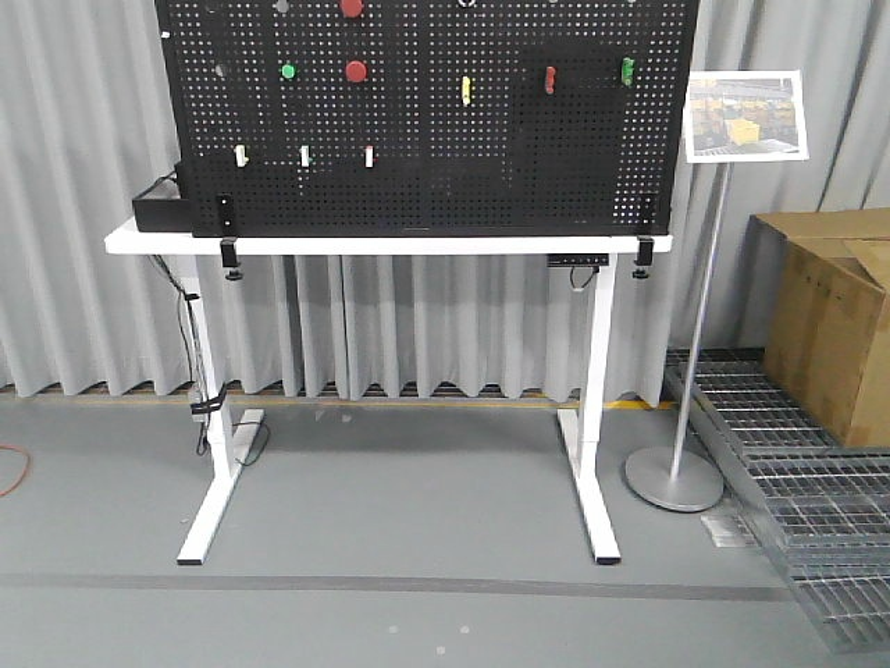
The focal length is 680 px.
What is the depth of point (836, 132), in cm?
207.8
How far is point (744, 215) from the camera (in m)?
2.24
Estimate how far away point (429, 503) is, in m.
1.97
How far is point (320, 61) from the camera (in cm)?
128.1
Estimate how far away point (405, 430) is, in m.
2.28
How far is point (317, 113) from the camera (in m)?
1.31
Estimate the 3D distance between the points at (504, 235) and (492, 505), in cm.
87.7
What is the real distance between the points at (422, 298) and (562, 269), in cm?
46.1
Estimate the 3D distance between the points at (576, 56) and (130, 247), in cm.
98.3
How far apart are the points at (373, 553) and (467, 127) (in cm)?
109.7
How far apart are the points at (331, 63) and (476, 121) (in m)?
0.29
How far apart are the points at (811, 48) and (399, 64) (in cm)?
133.0
